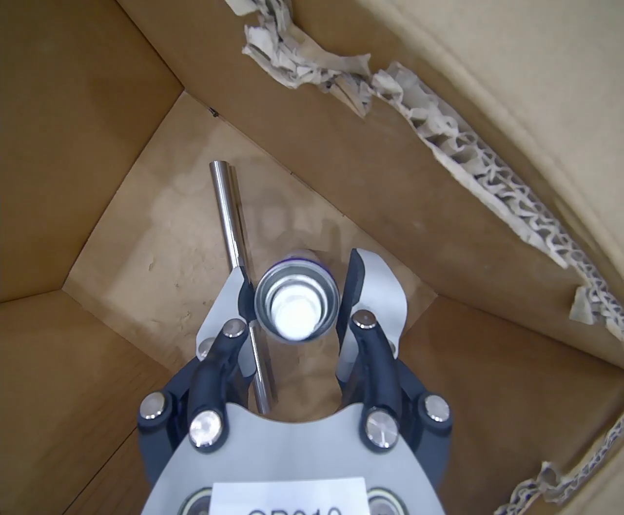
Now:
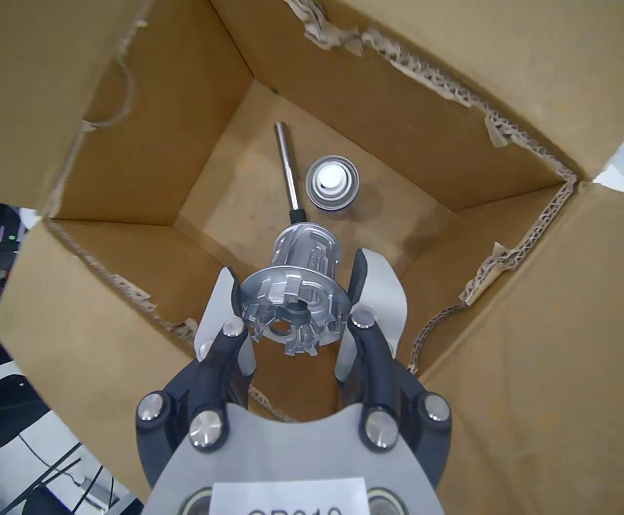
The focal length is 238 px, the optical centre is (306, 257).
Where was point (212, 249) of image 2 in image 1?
[121, 326]
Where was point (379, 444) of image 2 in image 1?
on the gripper
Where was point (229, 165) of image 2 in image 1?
[143, 211]
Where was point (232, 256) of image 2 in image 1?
[150, 336]
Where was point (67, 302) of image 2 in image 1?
out of view
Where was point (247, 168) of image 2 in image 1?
[171, 216]
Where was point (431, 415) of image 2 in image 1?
on the gripper
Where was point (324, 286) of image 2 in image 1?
moved
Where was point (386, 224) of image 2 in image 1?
hidden
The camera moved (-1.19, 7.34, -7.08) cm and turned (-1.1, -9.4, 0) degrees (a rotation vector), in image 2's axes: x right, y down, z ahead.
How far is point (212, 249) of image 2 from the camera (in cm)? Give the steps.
In image 1: (121, 326)
Lens distortion: small
With the camera's turn undone = (121, 326) rotated by (1.1, 9.4, 0) degrees = (178, 314)
Parallax in y = 314 - 249 = 65 px
Pixels from centre = 314 - 257 = 57 px
Depth = (focal length * move down - pixels from centre * move ahead) / parallax = (238 * 7.34 - 57 * (-7.08)) / 65 = (1746.92 - (-403.56)) / 65 = 2150.48 / 65 = 33.1 cm
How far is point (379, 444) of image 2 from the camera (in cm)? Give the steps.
In image 1: it moves with the camera, so can't triangulate
Estimated depth: about 5.5 cm
